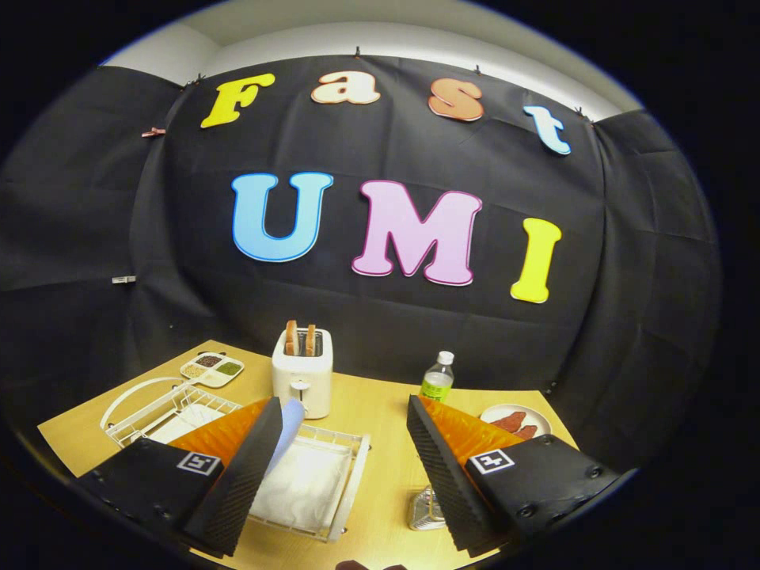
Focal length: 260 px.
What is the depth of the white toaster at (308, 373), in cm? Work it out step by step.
Actual size ≈ 11.0 cm
Edge pixels: (272, 373), (331, 373)
Apparent size = 331 - 272 = 59 px
Depth = focal length · actual size / apparent size = 260 · 11.0 / 59 = 48.5 cm
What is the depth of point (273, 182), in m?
0.673
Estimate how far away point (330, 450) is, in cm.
40.1
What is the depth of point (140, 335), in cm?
78.0
